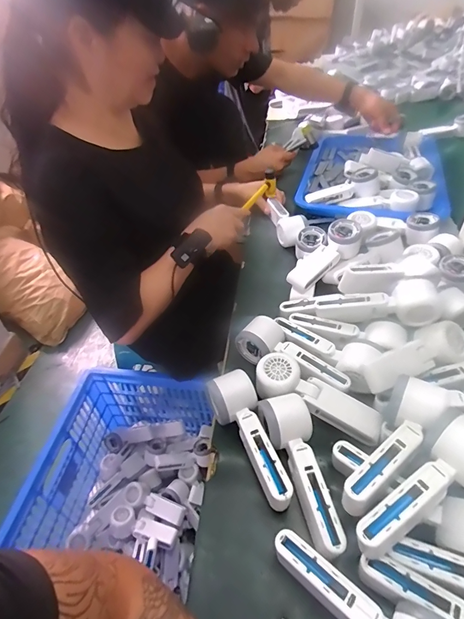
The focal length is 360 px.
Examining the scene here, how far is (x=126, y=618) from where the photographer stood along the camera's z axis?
290mm

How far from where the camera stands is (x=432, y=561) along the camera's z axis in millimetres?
340

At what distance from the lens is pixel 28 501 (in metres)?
0.740

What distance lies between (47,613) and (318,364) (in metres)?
0.369

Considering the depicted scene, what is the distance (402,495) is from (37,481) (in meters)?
0.732

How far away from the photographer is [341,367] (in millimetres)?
492

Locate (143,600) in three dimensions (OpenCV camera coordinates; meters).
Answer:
(-0.073, 0.240, 0.307)

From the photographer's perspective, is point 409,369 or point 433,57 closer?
point 409,369

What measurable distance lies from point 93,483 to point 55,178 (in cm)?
80.7

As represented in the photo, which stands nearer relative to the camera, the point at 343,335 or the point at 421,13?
the point at 343,335

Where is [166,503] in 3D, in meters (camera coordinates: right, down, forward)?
(-0.162, 0.478, 0.911)

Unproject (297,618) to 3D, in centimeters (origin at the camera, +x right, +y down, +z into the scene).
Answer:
(6.1, 28.7, 35.0)

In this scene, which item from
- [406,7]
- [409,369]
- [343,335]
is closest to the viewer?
[409,369]

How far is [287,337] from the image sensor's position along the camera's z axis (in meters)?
0.538

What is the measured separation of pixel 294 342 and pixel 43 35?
2.119 feet

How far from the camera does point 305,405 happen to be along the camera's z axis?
447mm

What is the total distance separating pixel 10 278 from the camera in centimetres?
137.8

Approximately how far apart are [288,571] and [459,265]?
518 mm

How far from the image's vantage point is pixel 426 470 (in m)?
0.347

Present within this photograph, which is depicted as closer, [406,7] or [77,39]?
[77,39]

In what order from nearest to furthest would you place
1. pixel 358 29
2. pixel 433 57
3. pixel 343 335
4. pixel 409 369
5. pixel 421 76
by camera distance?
pixel 409 369 → pixel 343 335 → pixel 421 76 → pixel 433 57 → pixel 358 29

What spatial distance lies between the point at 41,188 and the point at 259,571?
620 millimetres

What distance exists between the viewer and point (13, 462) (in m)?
1.243
